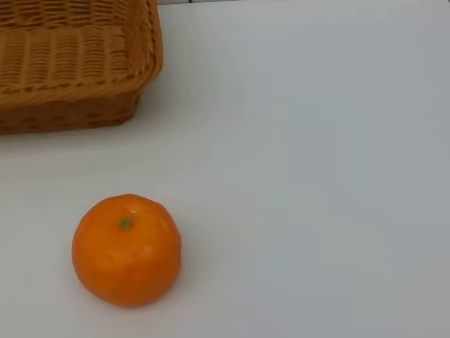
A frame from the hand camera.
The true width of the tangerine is 70 mm.
